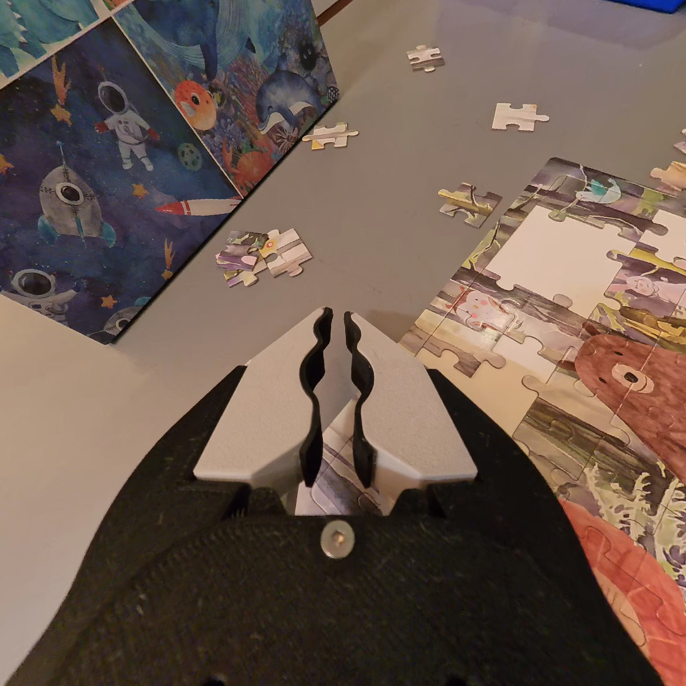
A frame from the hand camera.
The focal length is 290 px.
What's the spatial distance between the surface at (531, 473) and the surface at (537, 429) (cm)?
About 9.9 centimetres.
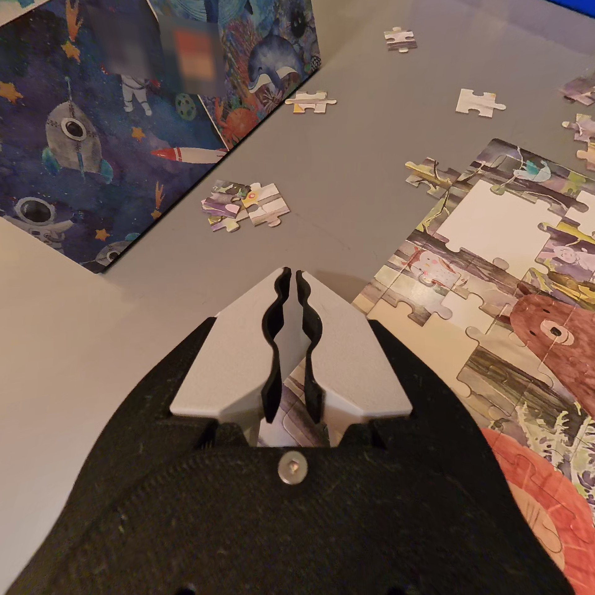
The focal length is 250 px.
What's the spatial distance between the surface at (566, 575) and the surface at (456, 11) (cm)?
About 49.9 centimetres.
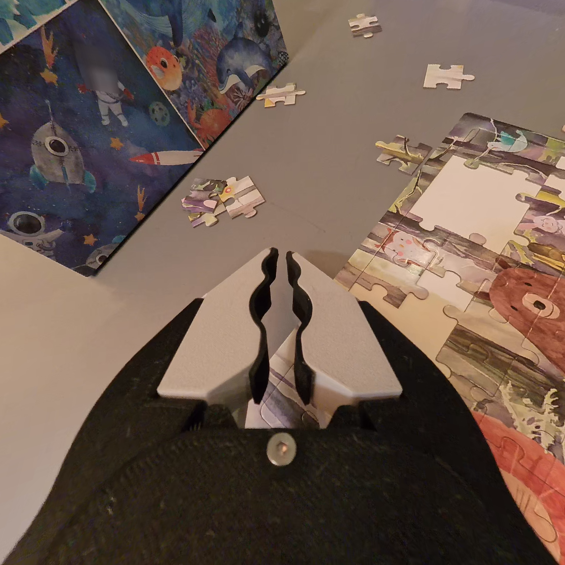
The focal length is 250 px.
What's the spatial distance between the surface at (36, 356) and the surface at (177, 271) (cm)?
About 11.7 centimetres.
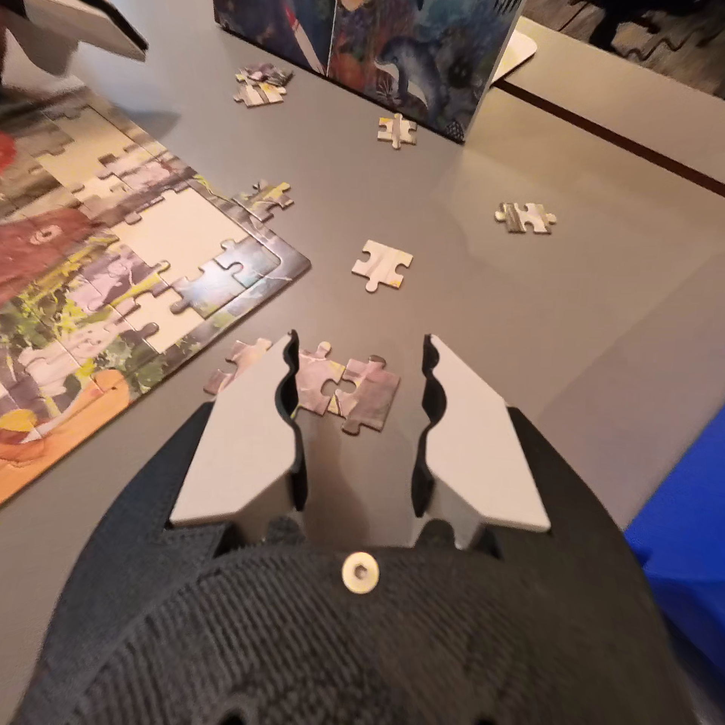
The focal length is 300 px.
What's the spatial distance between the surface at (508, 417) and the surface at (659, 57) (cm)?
About 328.1 centimetres.
